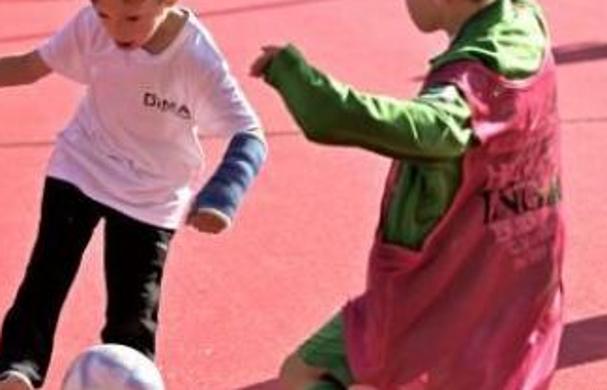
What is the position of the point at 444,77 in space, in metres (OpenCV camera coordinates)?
(0.26, -0.21, 4.23)

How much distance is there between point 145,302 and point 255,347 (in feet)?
4.73

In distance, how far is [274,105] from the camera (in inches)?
456

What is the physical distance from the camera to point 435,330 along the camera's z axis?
433 centimetres

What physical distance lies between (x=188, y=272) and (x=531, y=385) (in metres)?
3.76

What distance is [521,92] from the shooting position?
14.1ft

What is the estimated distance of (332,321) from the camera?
15.0 feet

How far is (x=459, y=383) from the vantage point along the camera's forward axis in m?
4.34

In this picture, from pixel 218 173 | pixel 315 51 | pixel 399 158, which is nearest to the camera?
pixel 399 158

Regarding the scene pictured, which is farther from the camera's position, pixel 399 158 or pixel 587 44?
pixel 587 44

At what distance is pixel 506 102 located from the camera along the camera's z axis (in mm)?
4258

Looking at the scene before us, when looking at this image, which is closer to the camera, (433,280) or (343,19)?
(433,280)

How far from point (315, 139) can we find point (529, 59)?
658 millimetres

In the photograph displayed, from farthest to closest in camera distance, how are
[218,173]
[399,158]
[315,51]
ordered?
1. [315,51]
2. [218,173]
3. [399,158]

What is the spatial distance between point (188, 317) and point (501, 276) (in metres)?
3.23

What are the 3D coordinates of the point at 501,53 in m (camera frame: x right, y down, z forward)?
(0.37, -0.26, 4.27)

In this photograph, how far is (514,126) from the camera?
428 cm

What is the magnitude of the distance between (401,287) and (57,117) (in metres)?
7.06

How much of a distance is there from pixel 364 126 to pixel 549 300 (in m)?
0.77

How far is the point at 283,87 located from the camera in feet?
12.8

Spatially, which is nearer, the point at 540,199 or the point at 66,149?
the point at 540,199

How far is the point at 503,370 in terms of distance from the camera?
4374mm

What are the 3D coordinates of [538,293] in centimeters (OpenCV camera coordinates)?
(45, 19, 443)
